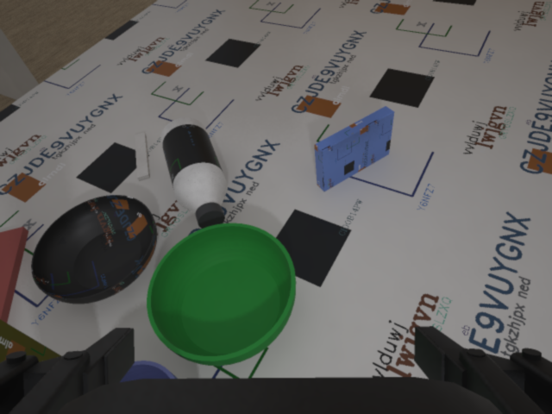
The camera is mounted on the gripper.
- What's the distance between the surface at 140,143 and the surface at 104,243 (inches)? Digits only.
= 6.6
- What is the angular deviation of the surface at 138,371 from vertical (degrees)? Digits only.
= 0
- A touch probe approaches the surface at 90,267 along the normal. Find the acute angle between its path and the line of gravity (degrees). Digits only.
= 0
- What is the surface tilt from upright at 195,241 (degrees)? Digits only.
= 6
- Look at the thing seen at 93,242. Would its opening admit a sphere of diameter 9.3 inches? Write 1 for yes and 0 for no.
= 0
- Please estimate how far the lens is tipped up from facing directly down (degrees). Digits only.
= 39
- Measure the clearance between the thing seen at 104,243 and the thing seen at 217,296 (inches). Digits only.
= 1.1
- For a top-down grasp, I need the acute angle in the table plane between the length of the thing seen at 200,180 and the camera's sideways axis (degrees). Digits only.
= 70
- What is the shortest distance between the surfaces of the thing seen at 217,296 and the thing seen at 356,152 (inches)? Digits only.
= 4.1
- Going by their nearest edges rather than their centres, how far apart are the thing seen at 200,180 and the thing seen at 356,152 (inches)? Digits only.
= 4.1
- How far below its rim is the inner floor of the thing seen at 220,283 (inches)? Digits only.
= 1.6
